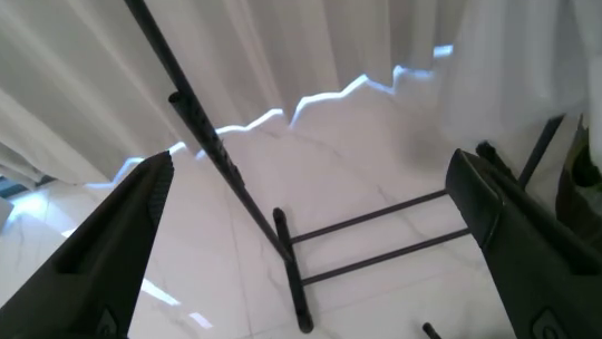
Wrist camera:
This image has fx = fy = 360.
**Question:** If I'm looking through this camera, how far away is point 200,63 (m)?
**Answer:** 1.236 meters

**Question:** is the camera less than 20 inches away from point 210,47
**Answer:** No

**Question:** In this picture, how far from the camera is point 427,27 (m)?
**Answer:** 1.314 meters

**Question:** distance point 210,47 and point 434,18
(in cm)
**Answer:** 77.8 centimeters

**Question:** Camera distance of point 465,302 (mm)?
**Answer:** 988 millimeters

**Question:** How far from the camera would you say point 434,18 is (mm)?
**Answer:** 1284 millimeters

